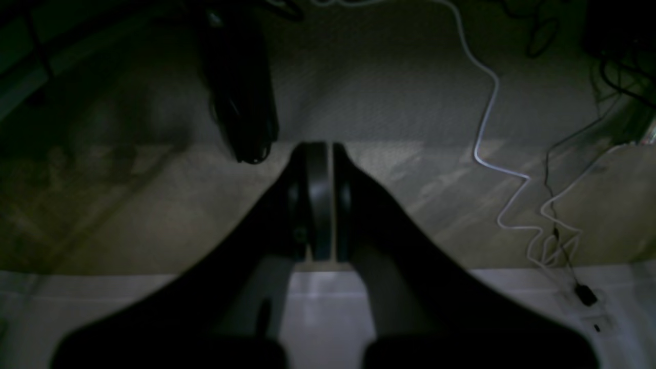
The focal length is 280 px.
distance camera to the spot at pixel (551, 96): 0.609 meters
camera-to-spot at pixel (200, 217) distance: 0.815 meters
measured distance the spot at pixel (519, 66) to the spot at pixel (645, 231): 0.956 meters
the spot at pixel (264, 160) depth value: 0.649 meters
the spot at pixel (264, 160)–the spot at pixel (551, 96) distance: 0.652 meters
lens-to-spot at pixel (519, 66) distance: 0.560 meters
